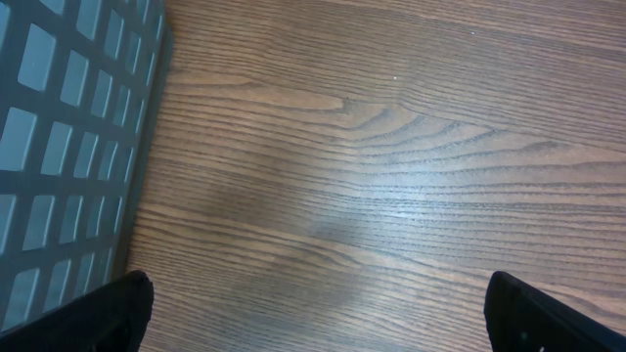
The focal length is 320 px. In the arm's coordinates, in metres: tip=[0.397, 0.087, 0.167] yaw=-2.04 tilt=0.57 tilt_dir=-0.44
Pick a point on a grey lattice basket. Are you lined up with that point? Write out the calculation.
Grey lattice basket: pixel (83, 55)
Spot straight below the gripper: (316, 241)
Offset right in the picture ≈ -0.120 m
Offset up in the picture ≈ 0.102 m
Picture right, in the arm's axes = (cos(yaw), sin(yaw)) = (cos(-2.04), sin(-2.04)) = (-0.452, -0.892)
Picture up, in the arm's axes = (-sin(yaw), cos(yaw)) = (0.892, -0.452)
Move = offset right * picture right + offset up * picture up = -0.120 * (-0.452, -0.892) + 0.102 * (0.892, -0.452) = (0.145, 0.061) m
Target = tip + move = (0.397, 0.087) + (0.145, 0.061) = (0.542, 0.148) m
Distance to move = sqrt(0.145^2 + 0.061^2) = 0.157 m
Lined up (within 0.02 m)? 0.157 >= 0.02, so no
